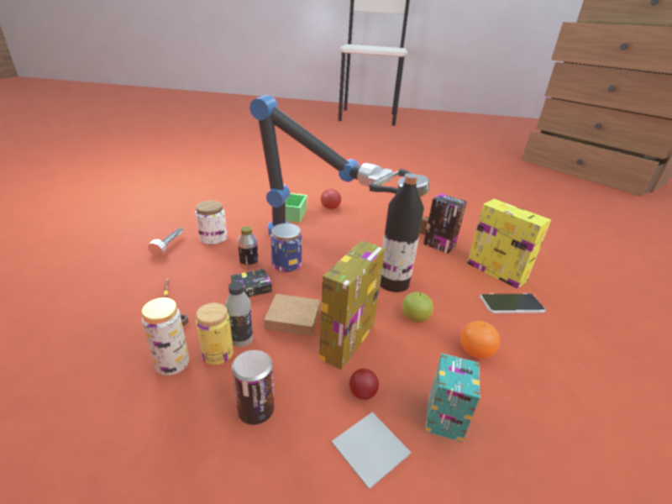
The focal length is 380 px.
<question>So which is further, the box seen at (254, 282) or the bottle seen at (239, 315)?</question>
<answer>box</answer>
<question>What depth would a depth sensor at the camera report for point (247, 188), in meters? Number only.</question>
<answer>1.558</answer>
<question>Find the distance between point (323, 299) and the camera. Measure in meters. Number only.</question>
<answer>0.712</answer>
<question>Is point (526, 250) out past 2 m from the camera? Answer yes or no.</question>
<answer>No</answer>
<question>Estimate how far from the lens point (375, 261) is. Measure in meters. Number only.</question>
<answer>0.752</answer>
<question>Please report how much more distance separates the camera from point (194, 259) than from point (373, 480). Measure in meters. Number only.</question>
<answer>0.504</answer>
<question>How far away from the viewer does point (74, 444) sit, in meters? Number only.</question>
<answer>0.617</answer>
